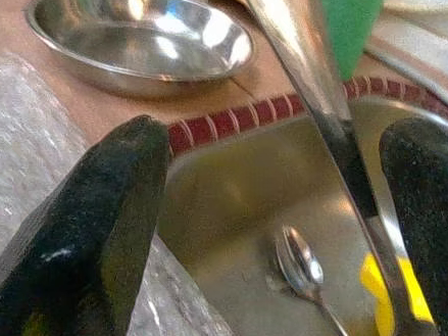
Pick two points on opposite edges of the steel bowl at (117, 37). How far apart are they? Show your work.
True size ~ 14.7 cm
Endpoints: (29, 23), (249, 59)
Size in pixels = sqrt((249 - 29)**2 + (59 - 23)**2) = 223 px
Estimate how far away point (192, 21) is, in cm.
35.3
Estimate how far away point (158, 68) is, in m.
0.314
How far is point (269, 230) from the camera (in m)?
0.375
